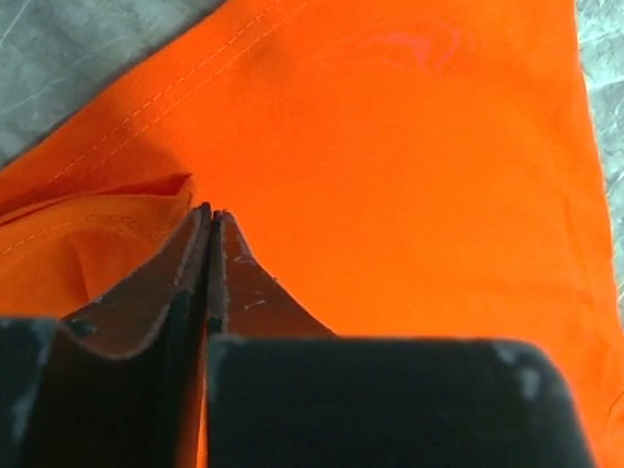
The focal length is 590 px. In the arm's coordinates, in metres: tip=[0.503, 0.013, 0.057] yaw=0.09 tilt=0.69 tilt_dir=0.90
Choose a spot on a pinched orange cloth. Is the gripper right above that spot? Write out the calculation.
Pinched orange cloth: pixel (379, 103)
Spot straight below the gripper: (157, 168)
Gap right in the image ≈ 0.084 m
Gap up in the image ≈ 0.007 m
Image right, in the arm's axes = (cos(yaw), sin(yaw)) = (cos(0.09), sin(0.09)) = (0.996, 0.090)
Image up, in the arm's axes = (-sin(yaw), cos(yaw)) = (-0.090, 0.996)
Move = gap right × image right + gap up × image up = 0.084 × (0.996, 0.090) + 0.007 × (-0.090, 0.996) = (0.083, 0.015) m
Target = tip + move = (0.503, 0.013) + (0.083, 0.015) = (0.586, 0.028) m
Length of the move = √(0.083² + 0.015²) = 0.084 m
Lined up (within 0.02 m)? 0.084 ≥ 0.02, so no
